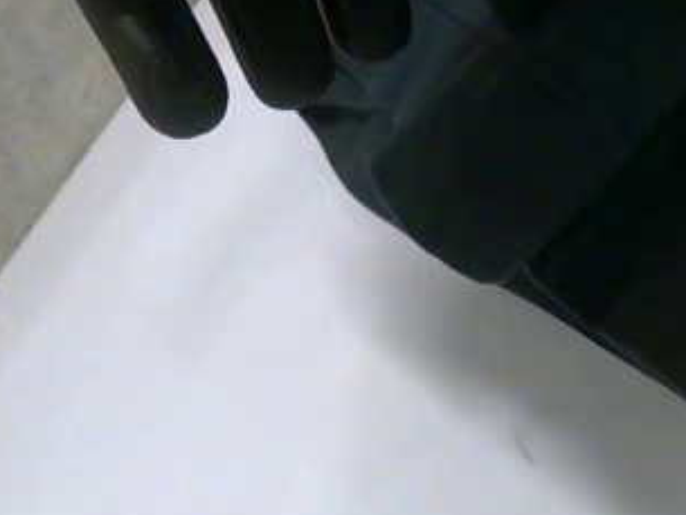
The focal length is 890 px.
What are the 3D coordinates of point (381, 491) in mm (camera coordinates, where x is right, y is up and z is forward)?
(8, -48, 189)

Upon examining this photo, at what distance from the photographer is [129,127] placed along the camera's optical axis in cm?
56.3

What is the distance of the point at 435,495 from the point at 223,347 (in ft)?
0.394

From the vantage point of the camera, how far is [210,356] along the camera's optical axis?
0.285m

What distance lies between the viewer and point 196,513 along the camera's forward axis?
0.242 meters

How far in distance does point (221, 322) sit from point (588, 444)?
0.162 metres

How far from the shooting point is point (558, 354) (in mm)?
169

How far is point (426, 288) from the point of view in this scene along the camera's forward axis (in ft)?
0.703

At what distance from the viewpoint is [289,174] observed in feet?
1.033

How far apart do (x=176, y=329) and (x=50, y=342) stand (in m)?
0.135

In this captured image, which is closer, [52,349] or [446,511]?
[446,511]

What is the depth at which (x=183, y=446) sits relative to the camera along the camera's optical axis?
0.268 metres

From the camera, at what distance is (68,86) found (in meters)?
0.613

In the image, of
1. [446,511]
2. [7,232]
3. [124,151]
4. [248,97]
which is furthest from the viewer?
[7,232]

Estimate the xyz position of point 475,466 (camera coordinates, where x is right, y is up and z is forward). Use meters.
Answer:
(0.026, -0.039, 0.171)

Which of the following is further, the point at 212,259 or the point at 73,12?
the point at 73,12

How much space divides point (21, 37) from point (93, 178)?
12.0cm

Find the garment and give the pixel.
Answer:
(624, 131)
